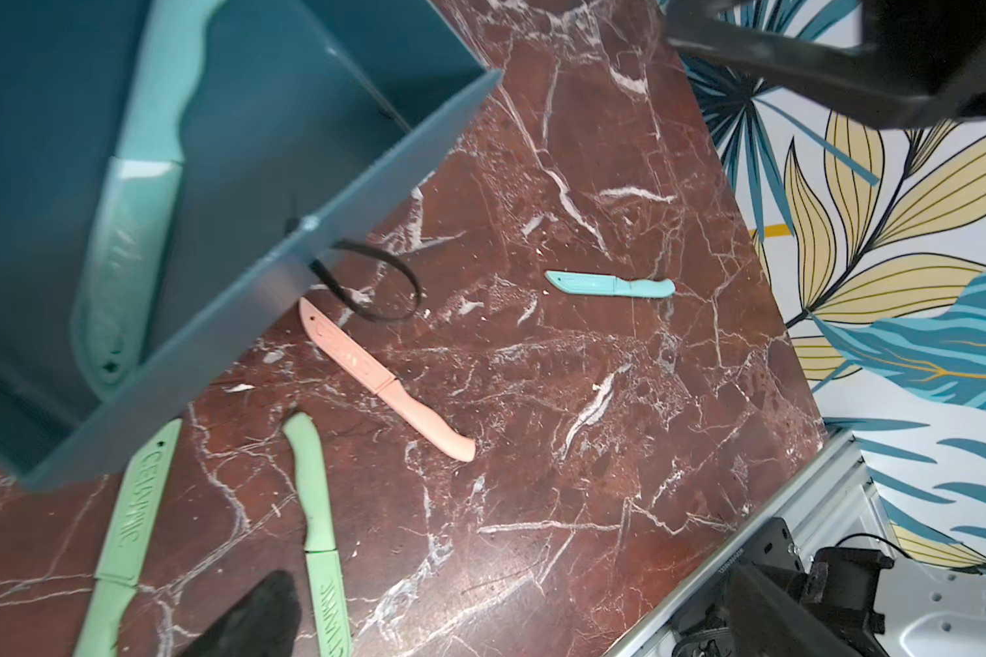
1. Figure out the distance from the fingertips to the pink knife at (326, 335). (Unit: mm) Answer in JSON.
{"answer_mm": 269}
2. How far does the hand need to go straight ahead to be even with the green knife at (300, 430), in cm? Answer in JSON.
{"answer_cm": 17.6}
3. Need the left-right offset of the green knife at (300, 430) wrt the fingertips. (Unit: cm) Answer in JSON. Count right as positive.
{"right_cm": -14.2}
